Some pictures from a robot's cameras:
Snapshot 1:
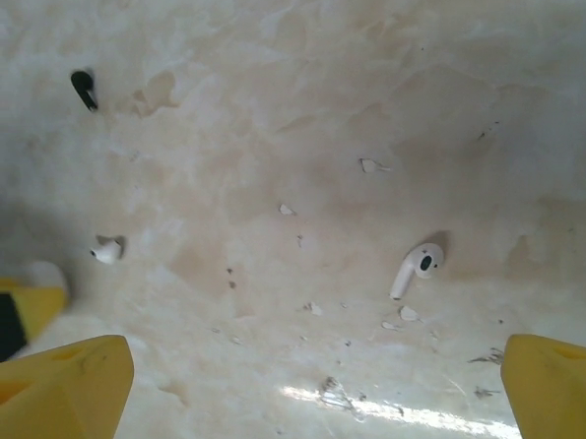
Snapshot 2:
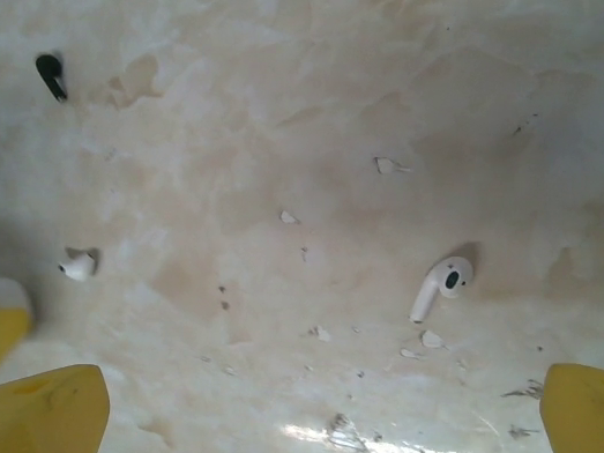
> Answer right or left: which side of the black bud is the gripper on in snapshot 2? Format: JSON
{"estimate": "right"}
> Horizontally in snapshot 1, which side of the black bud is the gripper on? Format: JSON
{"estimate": "right"}
